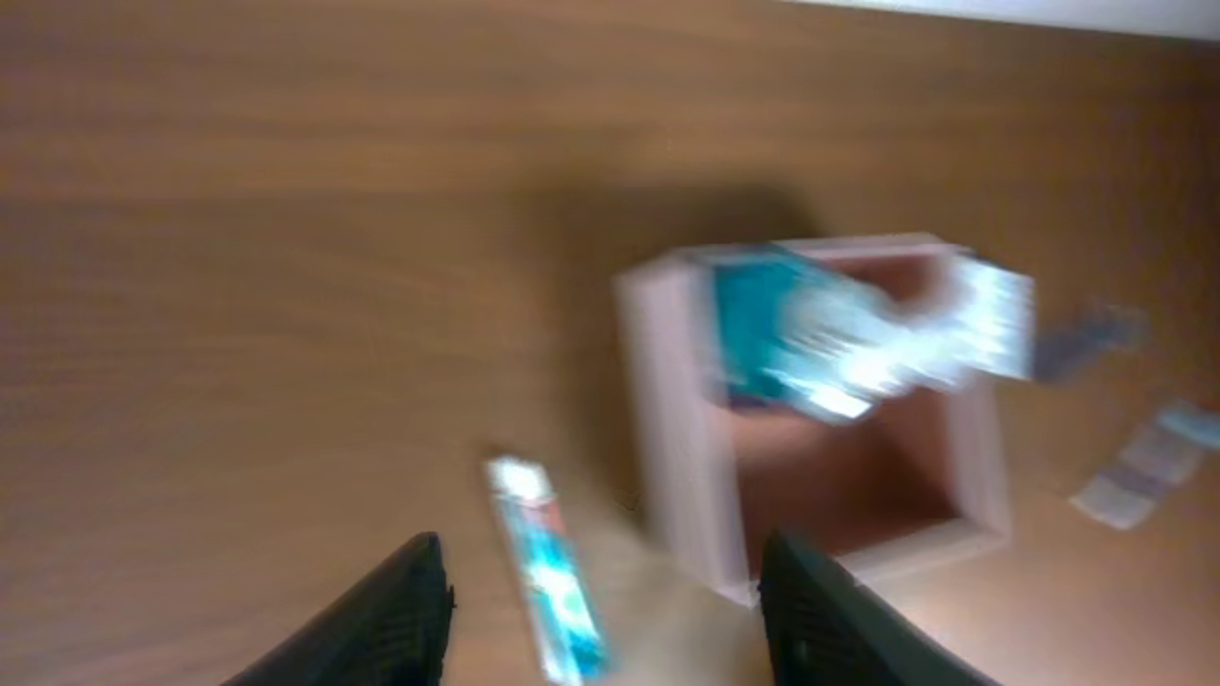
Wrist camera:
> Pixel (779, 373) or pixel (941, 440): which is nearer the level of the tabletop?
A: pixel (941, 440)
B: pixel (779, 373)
A: pixel (941, 440)
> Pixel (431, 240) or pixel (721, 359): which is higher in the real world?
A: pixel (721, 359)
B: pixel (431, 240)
A: pixel (721, 359)
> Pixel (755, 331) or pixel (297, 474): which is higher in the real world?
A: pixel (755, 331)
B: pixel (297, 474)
A: pixel (755, 331)
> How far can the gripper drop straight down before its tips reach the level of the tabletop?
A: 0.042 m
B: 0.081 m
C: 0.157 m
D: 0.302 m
D: 0.302 m
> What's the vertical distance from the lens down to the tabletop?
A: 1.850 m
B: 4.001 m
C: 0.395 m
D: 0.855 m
C: 0.395 m
